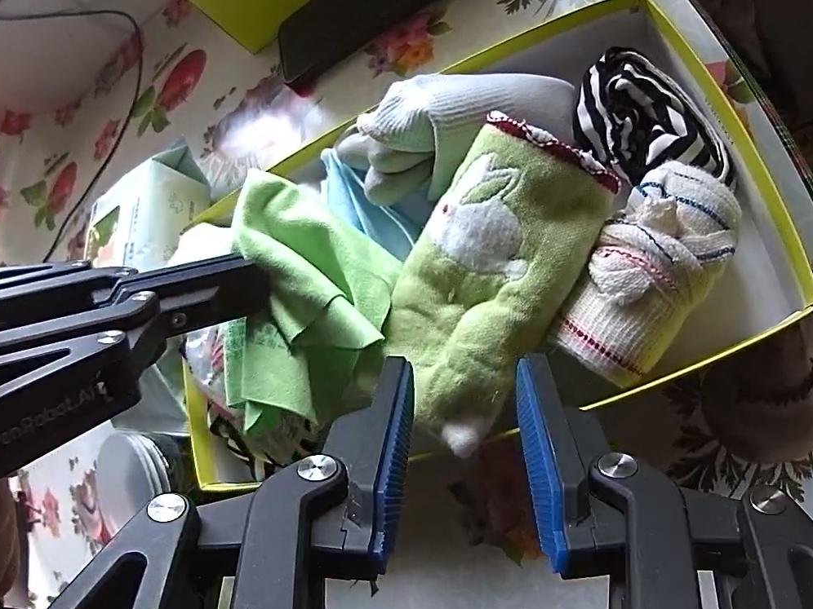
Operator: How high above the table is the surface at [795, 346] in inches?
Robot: Its height is 0.0 inches.
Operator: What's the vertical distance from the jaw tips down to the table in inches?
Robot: The drop is 3.1 inches.
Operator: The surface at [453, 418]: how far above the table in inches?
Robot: It's 1.9 inches up.
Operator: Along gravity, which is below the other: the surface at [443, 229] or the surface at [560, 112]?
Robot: The surface at [560, 112] is lower.
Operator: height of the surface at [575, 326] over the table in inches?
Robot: It's 1.7 inches up.
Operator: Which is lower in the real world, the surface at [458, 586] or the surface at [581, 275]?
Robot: It's the surface at [458, 586].
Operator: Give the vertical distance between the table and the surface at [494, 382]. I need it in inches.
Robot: It's 1.9 inches up.
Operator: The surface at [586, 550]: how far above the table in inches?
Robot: Its height is 4.8 inches.
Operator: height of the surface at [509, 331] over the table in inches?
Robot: It's 2.0 inches up.
